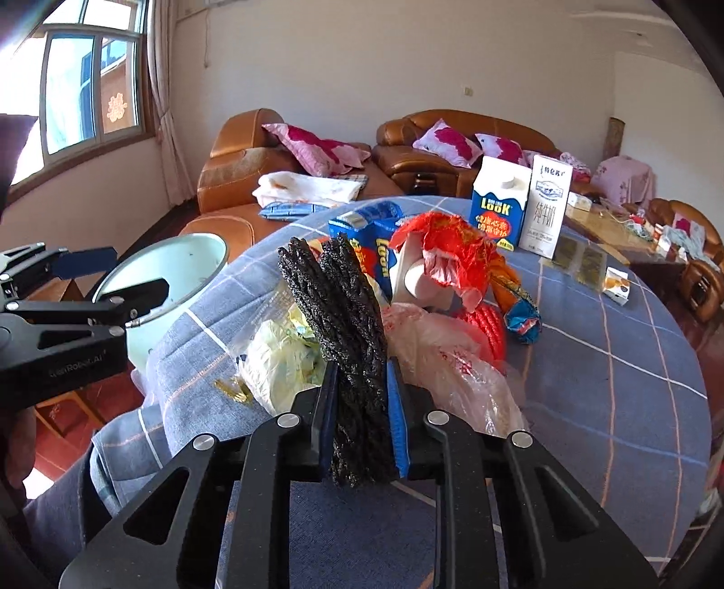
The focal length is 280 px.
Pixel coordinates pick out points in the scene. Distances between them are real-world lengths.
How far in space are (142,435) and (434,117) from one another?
9.066 ft

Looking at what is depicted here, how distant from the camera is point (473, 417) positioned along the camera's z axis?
104 mm

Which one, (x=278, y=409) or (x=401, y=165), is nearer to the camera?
(x=278, y=409)

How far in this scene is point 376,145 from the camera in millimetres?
2291

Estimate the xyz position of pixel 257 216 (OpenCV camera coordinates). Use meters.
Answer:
(-0.390, -0.313, 1.002)

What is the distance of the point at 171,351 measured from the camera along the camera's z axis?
0.606 feet

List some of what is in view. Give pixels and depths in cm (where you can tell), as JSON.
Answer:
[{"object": "blue checked table", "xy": [588, 363], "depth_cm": 17.8}, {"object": "black crinkled foam net", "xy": [344, 317]}]

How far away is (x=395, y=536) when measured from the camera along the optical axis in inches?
3.81

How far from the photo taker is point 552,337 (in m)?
0.206

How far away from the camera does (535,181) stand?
287 millimetres

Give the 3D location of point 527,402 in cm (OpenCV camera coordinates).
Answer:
(11.8, 7.3, 15.9)

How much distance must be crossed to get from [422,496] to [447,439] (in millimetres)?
82

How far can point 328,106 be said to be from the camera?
217.3cm

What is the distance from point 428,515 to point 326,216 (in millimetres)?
369

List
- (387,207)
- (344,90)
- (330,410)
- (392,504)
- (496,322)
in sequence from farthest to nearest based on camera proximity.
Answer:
(344,90) > (387,207) > (496,322) > (392,504) > (330,410)

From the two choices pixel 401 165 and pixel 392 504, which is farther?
pixel 401 165

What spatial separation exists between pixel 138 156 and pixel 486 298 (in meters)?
2.586

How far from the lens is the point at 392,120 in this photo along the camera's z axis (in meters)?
2.185
